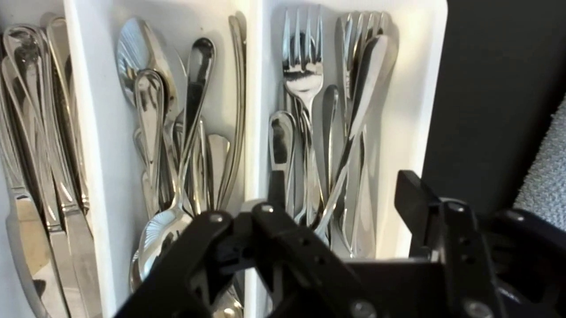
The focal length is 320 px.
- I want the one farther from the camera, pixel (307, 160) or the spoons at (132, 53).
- I think pixel (307, 160).
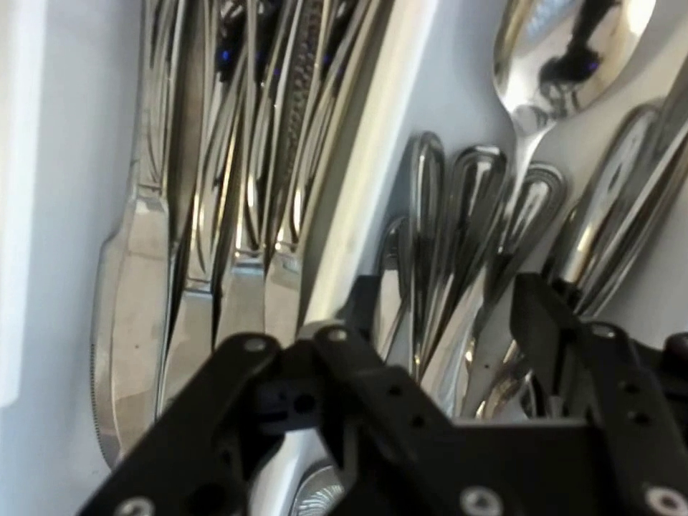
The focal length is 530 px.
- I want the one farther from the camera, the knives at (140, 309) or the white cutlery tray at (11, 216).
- I think the knives.
